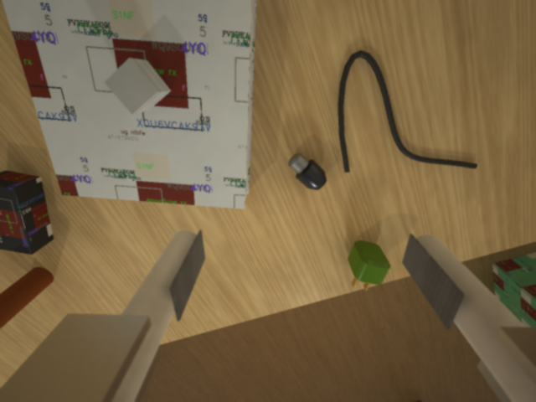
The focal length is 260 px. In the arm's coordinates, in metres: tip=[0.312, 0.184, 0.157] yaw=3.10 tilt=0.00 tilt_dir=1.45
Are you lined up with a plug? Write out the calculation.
Plug: at (307, 172)
Where the gripper would land: (291, 165)
Error right in the picture ≈ 0.013 m
Error up in the picture ≈ -0.004 m
Picture right, in the arm's axes = (cos(yaw), sin(yaw)) = (cos(3.10), sin(3.10)) = (-0.999, 0.042)
Picture up, in the arm's axes = (-sin(yaw), cos(yaw)) = (-0.042, -0.999)
Move = error right × picture right + error up × picture up = 0.013 × (-0.999, 0.042) + (-0.004) × (-0.042, -0.999) = (-0.013, 0.005) m
Goal = tip + move = (0.312, 0.184) + (-0.013, 0.005) = (0.299, 0.189) m
Length of the move = √((-0.013)² + 0.005²) = 0.014 m
Lined up (within 0.02 m)? 0.014 < 0.02, so yes
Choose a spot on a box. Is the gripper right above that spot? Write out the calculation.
Box: at (23, 213)
Where the gripper would land: (291, 165)
Error right in the picture ≈ -0.240 m
Error up in the picture ≈ -0.045 m
Picture right, in the arm's axes = (cos(yaw), sin(yaw)) = (cos(3.10), sin(3.10)) = (-0.999, 0.042)
Picture up, in the arm's axes = (-sin(yaw), cos(yaw)) = (-0.042, -0.999)
Move = error right × picture right + error up × picture up = -0.240 × (-0.999, 0.042) + (-0.045) × (-0.042, -0.999) = (0.242, 0.035) m
Goal = tip + move = (0.312, 0.184) + (0.242, 0.035) = (0.554, 0.219) m
Length of the move = √(0.242² + 0.035²) = 0.245 m
Lined up (within 0.02 m)? 0.245 ≥ 0.02, so no
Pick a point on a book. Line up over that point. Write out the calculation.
Book: at (161, 138)
Where the gripper would land: (291, 165)
Error right in the picture ≈ -0.098 m
Error up in the picture ≈ 0.025 m
Picture right, in the arm's axes = (cos(yaw), sin(yaw)) = (cos(3.10), sin(3.10)) = (-0.999, 0.042)
Picture up, in the arm's axes = (-sin(yaw), cos(yaw)) = (-0.042, -0.999)
Move = error right × picture right + error up × picture up = -0.098 × (-0.999, 0.042) + 0.025 × (-0.042, -0.999) = (0.097, -0.029) m
Goal = tip + move = (0.312, 0.184) + (0.097, -0.029) = (0.409, 0.155) m
Length of the move = √(0.097² + (-0.029)²) = 0.101 m
Lined up before the move (within 0.02 m)? 0.101 ≥ 0.02, so no
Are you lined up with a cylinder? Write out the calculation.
Cylinder: at (23, 292)
Where the gripper would land: (291, 165)
Error right in the picture ≈ -0.272 m
Error up in the picture ≈ -0.134 m
Picture right, in the arm's axes = (cos(yaw), sin(yaw)) = (cos(3.10), sin(3.10)) = (-0.999, 0.042)
Picture up, in the arm's axes = (-sin(yaw), cos(yaw)) = (-0.042, -0.999)
Move = error right × picture right + error up × picture up = -0.272 × (-0.999, 0.042) + (-0.134) × (-0.042, -0.999) = (0.277, 0.122) m
Goal = tip + move = (0.312, 0.184) + (0.277, 0.122) = (0.589, 0.306) m
Length of the move = √(0.277² + 0.122²) = 0.303 m
Lined up (within 0.02 m)? 0.303 ≥ 0.02, so no
